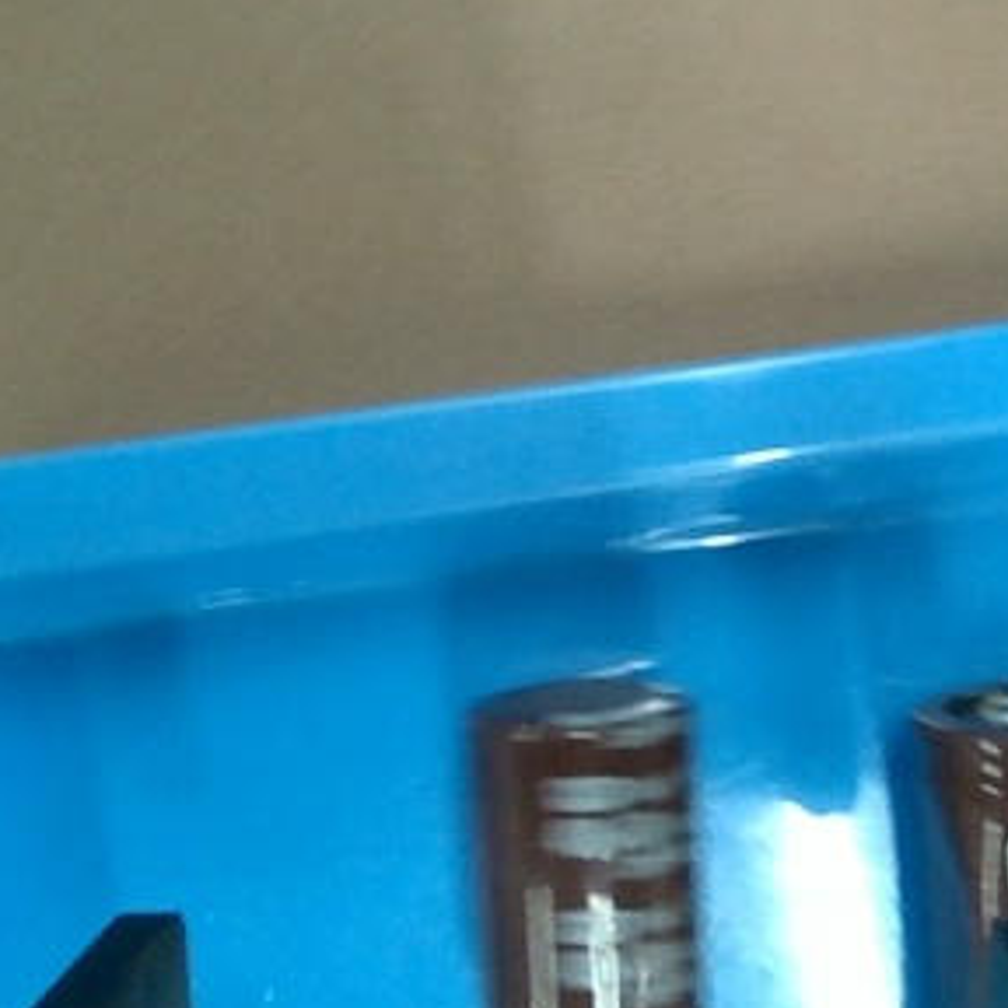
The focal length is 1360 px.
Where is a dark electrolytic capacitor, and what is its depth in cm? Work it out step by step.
Position in the image: (579, 757)
Opposite edges: (486, 889), (689, 882)
Apparent span = sqrt((689 - 486)^2 + (889 - 882)^2) = 203 px
True span ≈ 2.5 cm
Distance = focal length * true span / apparent span = 1360 * 2.5 / 203 = 16.7 cm
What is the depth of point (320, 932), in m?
0.189
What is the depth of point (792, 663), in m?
0.191
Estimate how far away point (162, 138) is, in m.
0.184
